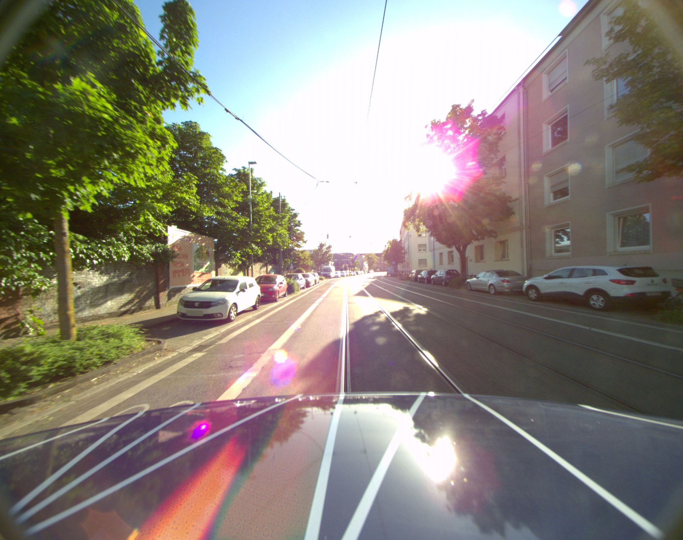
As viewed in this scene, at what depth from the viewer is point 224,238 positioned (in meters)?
15.8

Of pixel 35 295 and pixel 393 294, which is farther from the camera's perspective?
pixel 393 294

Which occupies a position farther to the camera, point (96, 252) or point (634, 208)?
point (634, 208)

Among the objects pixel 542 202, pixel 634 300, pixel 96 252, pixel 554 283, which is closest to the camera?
pixel 96 252

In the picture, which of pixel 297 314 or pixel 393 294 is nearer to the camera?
pixel 297 314

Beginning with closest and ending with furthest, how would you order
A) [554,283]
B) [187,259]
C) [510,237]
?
[554,283] < [187,259] < [510,237]

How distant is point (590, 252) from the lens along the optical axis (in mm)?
11996

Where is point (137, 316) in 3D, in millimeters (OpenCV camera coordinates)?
(-7492, 1611, 8757)

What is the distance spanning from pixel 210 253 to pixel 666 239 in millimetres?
20372

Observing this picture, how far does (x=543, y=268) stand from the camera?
14967 mm

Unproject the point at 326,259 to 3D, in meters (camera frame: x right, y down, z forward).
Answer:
(-3.02, -2.44, 44.42)

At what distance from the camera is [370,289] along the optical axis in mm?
21162

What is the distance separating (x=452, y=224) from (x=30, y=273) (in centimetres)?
2094

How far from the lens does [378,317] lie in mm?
8526

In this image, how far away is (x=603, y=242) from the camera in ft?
37.4

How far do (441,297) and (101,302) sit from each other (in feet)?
50.1

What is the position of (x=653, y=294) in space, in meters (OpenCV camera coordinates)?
(9.72, 0.68, 7.50)

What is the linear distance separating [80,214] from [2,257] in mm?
2821

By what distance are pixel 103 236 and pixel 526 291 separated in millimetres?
17061

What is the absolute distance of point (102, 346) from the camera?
15.2 feet

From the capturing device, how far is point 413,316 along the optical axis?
28.1 ft

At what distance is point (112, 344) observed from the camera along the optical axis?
474 centimetres

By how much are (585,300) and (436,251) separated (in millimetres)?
24202
